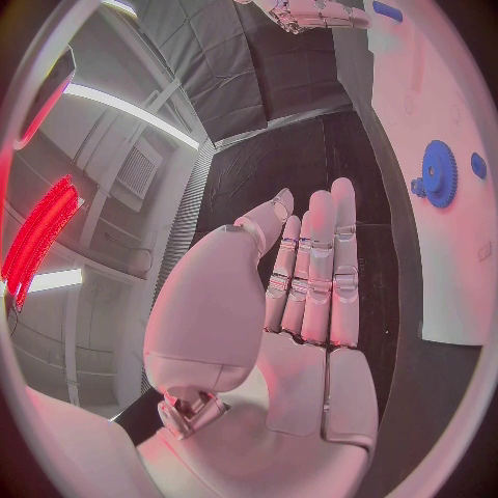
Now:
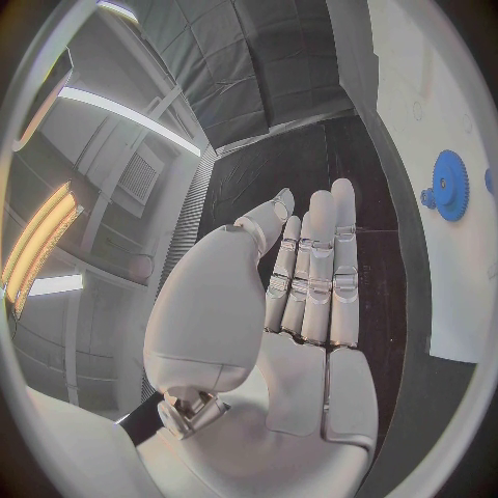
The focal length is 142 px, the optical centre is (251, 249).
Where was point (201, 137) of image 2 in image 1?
[200, 131]
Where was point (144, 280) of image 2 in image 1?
[143, 274]
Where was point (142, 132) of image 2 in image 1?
[140, 126]
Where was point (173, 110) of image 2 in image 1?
[172, 103]
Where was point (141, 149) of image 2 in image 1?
[139, 143]
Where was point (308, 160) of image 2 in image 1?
[306, 154]
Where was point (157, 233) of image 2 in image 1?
[155, 227]
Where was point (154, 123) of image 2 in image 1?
[152, 117]
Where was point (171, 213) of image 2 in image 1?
[170, 206]
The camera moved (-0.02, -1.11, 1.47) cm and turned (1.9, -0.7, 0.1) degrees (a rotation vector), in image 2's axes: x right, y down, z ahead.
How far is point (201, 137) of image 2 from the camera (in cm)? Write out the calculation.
Match in image 1: (200, 131)
Lens distortion: too large to triangulate
Estimated depth ≈ 205.1 cm
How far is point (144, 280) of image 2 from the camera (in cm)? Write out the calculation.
Match in image 1: (143, 274)
Lens distortion: too large to triangulate
Estimated depth ≈ 153.5 cm
